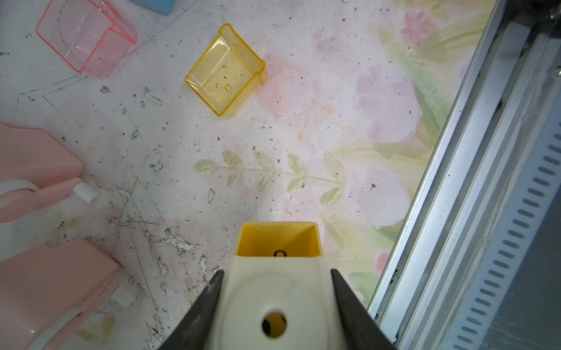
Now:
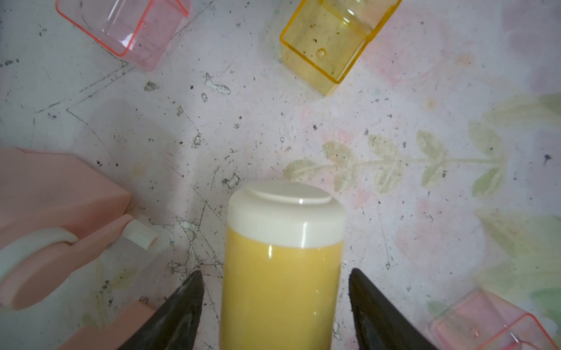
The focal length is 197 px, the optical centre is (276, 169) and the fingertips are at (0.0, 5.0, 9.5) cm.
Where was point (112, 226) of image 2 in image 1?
[66, 184]
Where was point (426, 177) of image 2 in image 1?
[290, 186]
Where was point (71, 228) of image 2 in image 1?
[35, 181]
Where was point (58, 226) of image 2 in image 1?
[25, 178]
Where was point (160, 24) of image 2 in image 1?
[115, 46]
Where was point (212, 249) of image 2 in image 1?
[139, 211]
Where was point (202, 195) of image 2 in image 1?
[135, 173]
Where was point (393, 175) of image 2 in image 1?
[268, 181]
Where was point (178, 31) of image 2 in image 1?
[128, 53]
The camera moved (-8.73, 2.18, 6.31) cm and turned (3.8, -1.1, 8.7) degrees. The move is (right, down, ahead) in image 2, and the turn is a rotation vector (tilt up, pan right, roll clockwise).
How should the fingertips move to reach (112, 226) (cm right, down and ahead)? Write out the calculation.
In image 1: (66, 184)
Lens distortion: small
With the camera's turn undone = (66, 184) rotated by (-3.8, 1.1, -8.7) degrees = (77, 228)
Disparity in x = 77 - 112 = -35 px
Pixels from centre = 77 - 276 = -199 px
Depth = (focal length * move right - pixels from centre * move ahead) / disparity = (197 * (-8.73) - (-199) * 6.31) / (-35) = (-1719.81 - (-1255.69)) / (-35) = -464.12 / (-35) = 13.3 cm
Right of the camera ~ -11.1 cm
Down from the camera ~ 3.7 cm
Offset = (right, down, depth) - fingertips = (-11.1, 3.7, 13.3) - (0.0, 5.0, 9.5) = (-11.1, -1.3, 3.8) cm
Between the fingers? no
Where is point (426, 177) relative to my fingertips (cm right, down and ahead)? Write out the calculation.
In image 1: (290, 186)
Lens distortion: small
With the camera's turn undone = (290, 186) rotated by (-3.8, 1.1, -8.7) degrees = (297, 197)
Disparity in x = 297 - 426 = -129 px
Pixels from centre = 297 - 276 = 21 px
Depth = (focal length * move right - pixels from centre * move ahead) / disparity = (197 * (-8.73) - 21 * 6.31) / (-129) = (-1719.81 - 132.51) / (-129) = -1852.32 / (-129) = 14.4 cm
Right of the camera = (x - centre x) * depth / focal length = (426 - 276) * 14.4 / 197 = 11.0 cm
Down from the camera = (y - centre y) * depth / focal length = (177 - 169) * 14.4 / 197 = 0.6 cm
Offset = (right, down, depth) - fingertips = (11.0, 0.6, 14.4) - (0.0, 5.0, 9.5) = (11.0, -4.4, 4.9) cm
Between the fingers? no
